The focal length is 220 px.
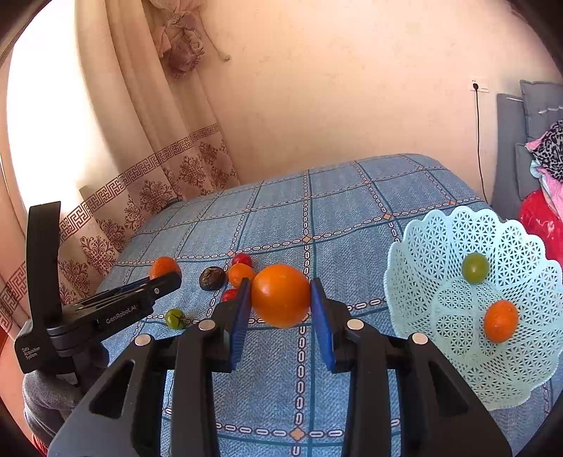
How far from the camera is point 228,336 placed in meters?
0.07

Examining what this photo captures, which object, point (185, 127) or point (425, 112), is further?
point (425, 112)

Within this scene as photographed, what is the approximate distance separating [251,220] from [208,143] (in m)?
0.85

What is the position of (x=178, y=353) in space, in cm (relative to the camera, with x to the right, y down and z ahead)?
(-3.3, 4.1, 5.8)

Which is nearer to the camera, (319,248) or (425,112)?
(319,248)

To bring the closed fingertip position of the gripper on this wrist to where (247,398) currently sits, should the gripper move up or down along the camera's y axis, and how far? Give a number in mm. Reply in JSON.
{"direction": "down", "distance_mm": 123}

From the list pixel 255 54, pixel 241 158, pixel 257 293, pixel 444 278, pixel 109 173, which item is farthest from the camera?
pixel 241 158

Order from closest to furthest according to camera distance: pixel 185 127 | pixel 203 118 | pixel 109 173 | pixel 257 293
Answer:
pixel 257 293
pixel 109 173
pixel 185 127
pixel 203 118

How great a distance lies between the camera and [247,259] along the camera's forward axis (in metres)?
0.30

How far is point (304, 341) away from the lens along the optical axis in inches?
7.71

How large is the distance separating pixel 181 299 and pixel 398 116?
117.8 cm

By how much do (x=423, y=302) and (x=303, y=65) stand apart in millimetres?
1085

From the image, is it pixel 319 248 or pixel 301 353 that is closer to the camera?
pixel 301 353

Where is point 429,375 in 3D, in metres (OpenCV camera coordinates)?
(0.046, 0.045, 0.043)

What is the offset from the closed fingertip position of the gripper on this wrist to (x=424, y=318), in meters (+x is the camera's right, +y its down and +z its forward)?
(0.133, 0.045, 0.026)

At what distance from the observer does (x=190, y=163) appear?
2.615 ft

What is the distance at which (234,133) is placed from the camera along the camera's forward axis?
1077 millimetres

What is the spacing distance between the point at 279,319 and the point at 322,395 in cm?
10.7

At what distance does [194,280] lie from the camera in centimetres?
31.9

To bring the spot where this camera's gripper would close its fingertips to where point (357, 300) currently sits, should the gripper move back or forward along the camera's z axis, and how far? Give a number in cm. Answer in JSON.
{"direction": "forward", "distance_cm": 8.4}

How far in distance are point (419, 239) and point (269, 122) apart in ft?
3.37

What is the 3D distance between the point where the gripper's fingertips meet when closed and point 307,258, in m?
0.17

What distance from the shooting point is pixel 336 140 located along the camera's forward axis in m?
1.02

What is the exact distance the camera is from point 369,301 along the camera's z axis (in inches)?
8.13

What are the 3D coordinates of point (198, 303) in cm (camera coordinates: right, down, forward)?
(-11.3, 10.3, 27.9)

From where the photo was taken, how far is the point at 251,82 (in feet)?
2.96

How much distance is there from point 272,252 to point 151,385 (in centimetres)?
27.8
